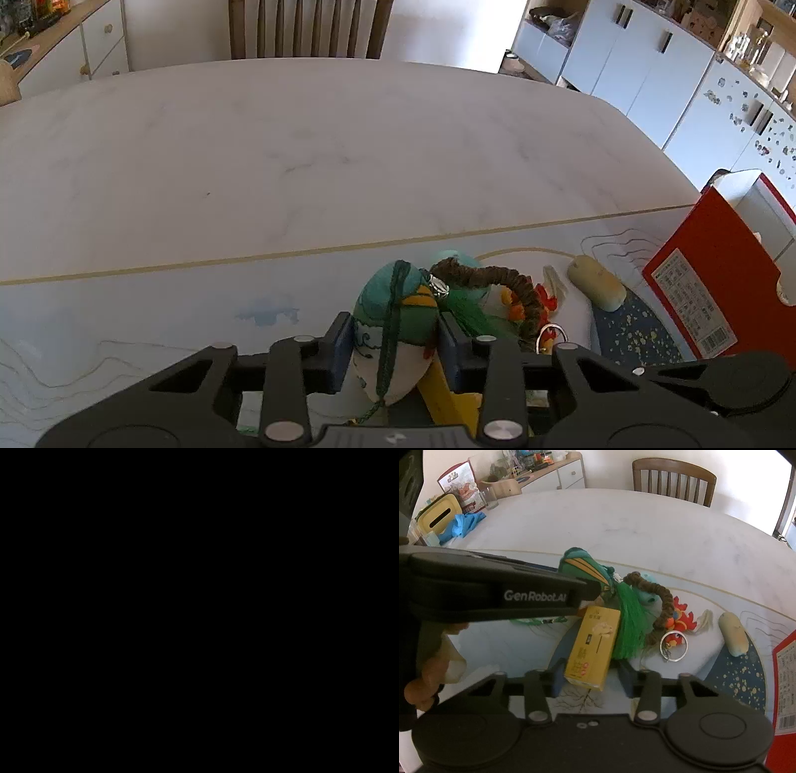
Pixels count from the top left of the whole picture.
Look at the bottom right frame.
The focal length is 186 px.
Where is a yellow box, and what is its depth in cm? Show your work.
Location: (592, 646)
Edge pixels: (574, 642), (612, 651)
Span in pixels = sqrt((612 - 574)^2 + (651 - 642)^2) = 39 px
Actual span: about 3.3 cm
Depth = focal length * actual span / span in pixels = 186 * 3.3 / 39 = 15.7 cm
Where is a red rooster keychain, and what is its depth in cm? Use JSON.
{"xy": [681, 620], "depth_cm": 17.7}
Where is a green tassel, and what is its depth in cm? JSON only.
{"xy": [627, 629], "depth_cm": 16.8}
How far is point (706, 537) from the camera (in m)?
0.270
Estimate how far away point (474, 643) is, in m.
0.208
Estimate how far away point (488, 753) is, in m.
0.035
